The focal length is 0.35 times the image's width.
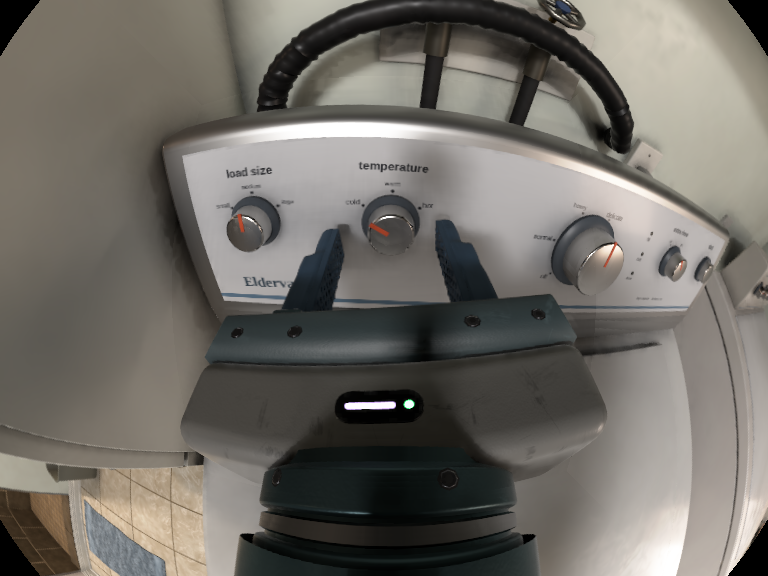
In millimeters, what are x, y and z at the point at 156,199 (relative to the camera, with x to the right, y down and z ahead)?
(-179, -70, 152)

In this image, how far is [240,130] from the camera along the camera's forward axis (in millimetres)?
135

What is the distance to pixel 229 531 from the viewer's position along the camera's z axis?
0.15 meters

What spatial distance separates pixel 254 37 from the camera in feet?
0.59

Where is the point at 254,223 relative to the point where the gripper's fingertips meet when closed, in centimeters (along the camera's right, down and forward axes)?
(-8.3, -1.0, -0.9)

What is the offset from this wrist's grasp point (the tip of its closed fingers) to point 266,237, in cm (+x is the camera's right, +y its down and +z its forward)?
(-8.0, -0.3, 0.4)

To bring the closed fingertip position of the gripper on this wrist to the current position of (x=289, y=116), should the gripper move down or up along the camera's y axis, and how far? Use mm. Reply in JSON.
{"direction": "up", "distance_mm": 75}

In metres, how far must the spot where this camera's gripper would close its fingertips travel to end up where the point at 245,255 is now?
0.12

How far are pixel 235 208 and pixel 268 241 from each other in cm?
3.4

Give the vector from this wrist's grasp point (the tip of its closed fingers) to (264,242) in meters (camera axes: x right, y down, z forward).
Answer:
(-0.083, 0.000, 0.007)

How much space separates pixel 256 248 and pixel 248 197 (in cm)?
3.6

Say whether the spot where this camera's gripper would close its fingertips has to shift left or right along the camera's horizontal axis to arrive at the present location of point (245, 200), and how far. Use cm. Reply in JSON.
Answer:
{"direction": "left", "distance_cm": 9.5}

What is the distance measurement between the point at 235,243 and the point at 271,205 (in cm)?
3.5

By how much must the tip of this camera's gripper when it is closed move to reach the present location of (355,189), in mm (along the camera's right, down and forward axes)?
(-21, -32, 1)

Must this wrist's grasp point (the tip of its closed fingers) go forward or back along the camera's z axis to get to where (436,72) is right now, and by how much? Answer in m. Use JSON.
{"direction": "forward", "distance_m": 0.038}

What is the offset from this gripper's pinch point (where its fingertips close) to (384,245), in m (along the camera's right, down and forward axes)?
(-0.002, 0.004, 0.001)

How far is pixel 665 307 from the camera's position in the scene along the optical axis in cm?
23.0

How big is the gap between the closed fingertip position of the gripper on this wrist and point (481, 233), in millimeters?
69

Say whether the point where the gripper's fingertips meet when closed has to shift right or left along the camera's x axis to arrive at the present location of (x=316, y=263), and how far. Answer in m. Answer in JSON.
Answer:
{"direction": "left", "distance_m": 0.035}

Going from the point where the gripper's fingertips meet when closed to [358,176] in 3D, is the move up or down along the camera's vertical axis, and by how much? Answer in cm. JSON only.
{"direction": "up", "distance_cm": 3.8}
